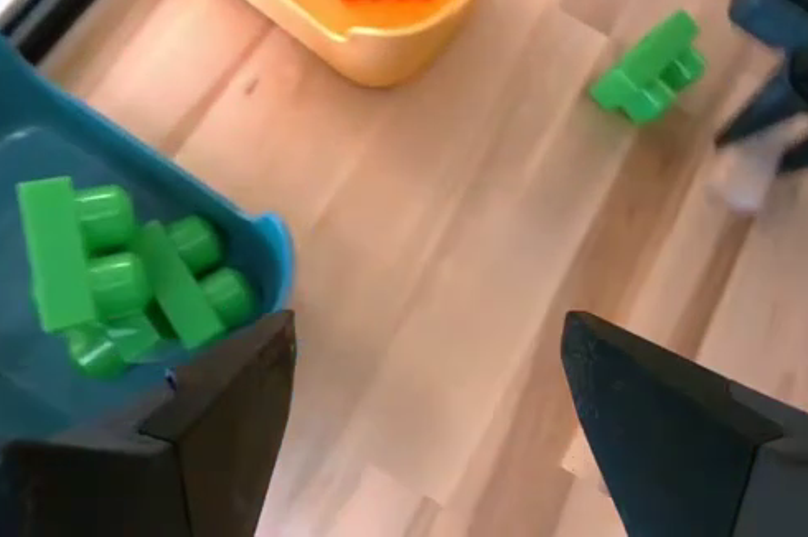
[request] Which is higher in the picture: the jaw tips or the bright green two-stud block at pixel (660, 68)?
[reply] The bright green two-stud block at pixel (660, 68)
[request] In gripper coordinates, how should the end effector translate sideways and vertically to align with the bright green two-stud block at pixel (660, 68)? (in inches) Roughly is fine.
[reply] Right 6 in and up 2 in
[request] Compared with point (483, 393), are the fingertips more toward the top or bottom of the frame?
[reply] Top
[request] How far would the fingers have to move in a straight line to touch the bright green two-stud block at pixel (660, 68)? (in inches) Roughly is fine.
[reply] Around 11 in
